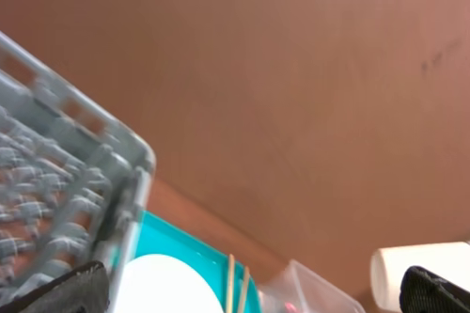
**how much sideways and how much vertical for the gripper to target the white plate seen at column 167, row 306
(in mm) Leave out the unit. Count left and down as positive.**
[119, 276]

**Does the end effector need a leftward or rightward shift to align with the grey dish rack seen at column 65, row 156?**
left

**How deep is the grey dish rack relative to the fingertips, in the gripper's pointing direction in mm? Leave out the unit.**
307

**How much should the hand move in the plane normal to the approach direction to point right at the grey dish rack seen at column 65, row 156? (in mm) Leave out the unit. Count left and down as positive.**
[259, 93]

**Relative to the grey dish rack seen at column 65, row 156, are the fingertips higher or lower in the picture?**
lower

